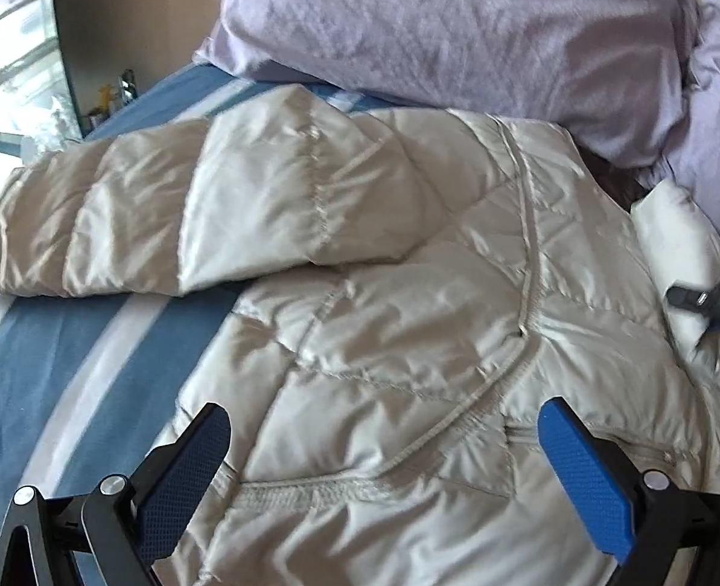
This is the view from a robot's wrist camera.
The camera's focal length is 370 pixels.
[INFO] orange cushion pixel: no orange cushion in view
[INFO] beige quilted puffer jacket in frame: yes
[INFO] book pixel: not in view
